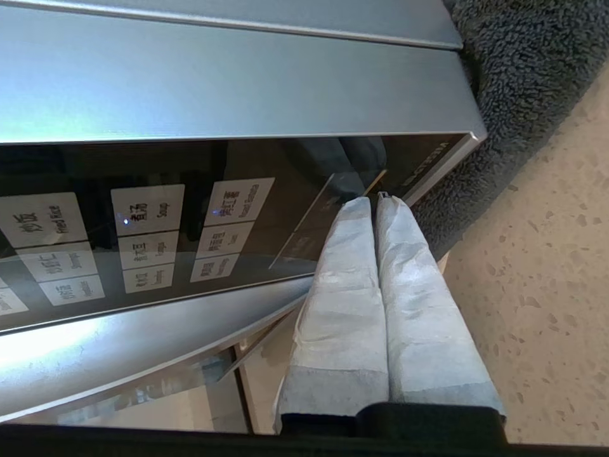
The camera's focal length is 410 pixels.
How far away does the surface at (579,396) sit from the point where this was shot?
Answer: 12.7 cm
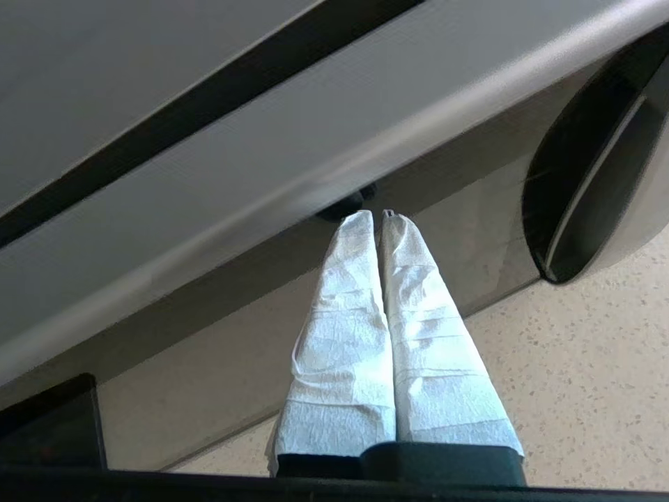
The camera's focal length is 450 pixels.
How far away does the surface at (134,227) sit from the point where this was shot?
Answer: 9.7 cm
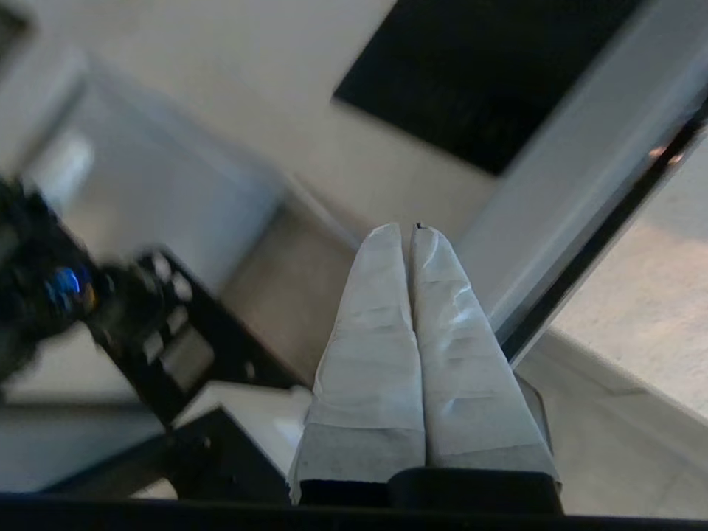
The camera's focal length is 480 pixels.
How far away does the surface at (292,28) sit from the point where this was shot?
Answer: 61.0 cm
